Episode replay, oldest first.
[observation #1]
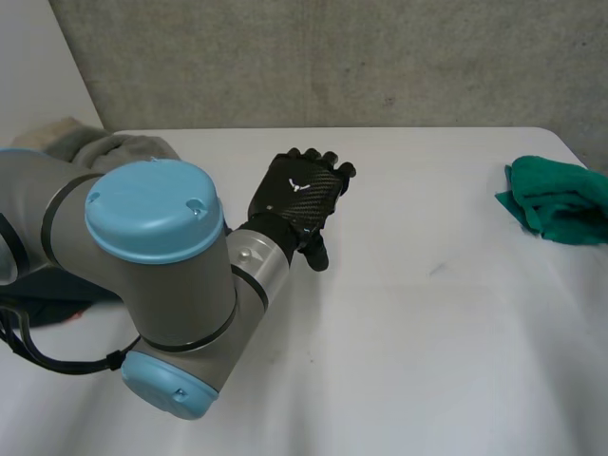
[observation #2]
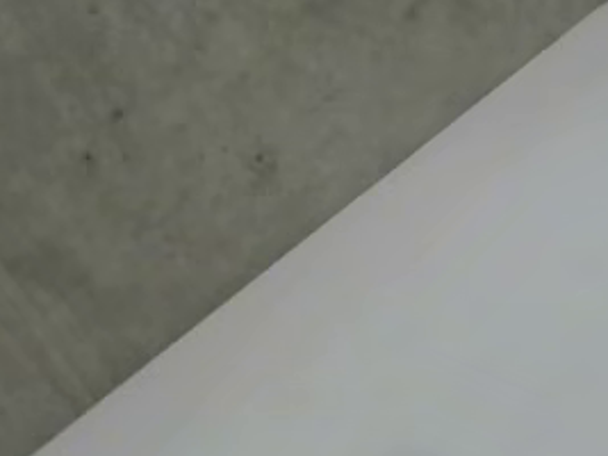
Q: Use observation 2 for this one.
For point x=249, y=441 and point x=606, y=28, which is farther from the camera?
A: point x=606, y=28
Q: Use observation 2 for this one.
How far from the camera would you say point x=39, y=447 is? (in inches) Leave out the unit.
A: 26.4
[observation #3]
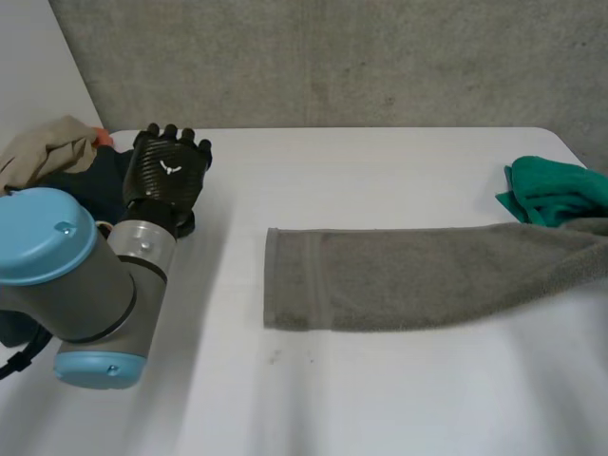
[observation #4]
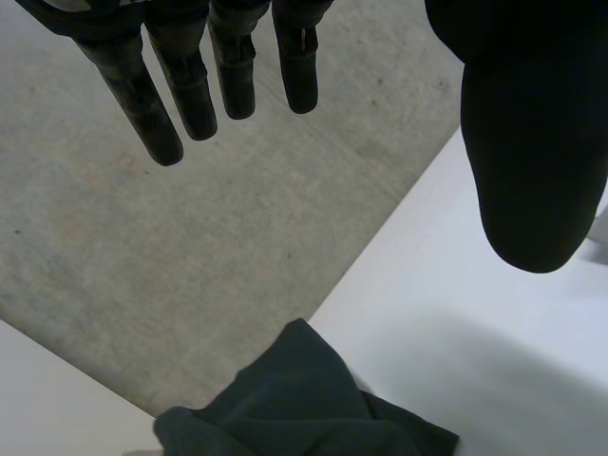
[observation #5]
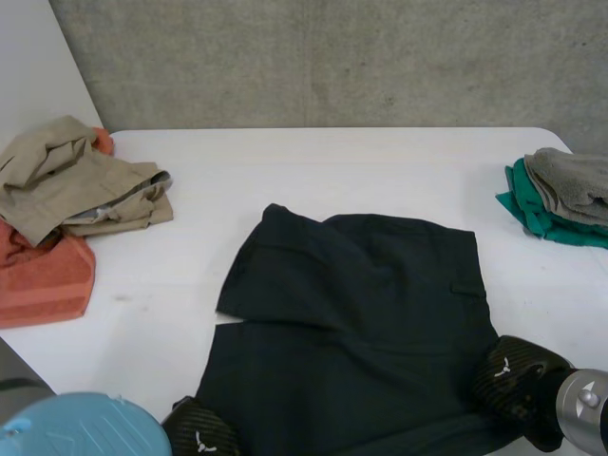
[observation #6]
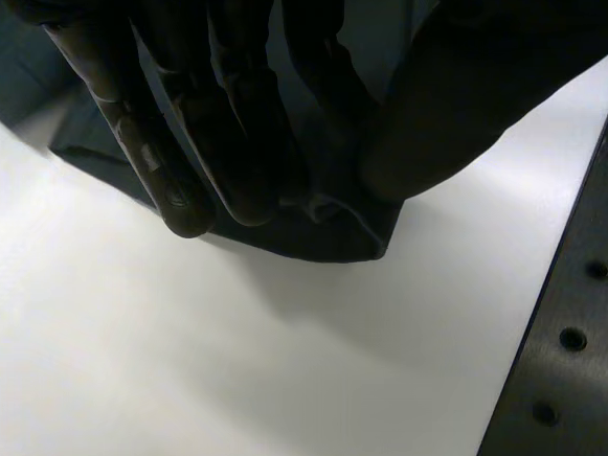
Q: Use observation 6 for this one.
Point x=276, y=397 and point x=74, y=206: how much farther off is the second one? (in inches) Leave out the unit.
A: 2.9
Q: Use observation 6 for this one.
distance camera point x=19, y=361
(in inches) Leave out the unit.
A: 10.7
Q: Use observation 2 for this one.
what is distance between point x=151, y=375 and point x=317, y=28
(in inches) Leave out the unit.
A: 12.3
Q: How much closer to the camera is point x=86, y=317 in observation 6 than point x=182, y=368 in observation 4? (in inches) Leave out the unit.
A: 14.6
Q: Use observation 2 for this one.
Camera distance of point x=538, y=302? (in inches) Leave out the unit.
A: 17.0
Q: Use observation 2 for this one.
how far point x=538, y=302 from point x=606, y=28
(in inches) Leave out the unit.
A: 18.1
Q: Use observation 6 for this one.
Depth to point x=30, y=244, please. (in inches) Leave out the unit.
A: 11.8
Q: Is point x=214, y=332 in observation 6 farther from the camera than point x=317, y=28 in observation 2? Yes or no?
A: no
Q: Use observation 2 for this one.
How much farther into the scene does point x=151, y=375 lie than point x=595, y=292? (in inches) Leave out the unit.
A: 10.2
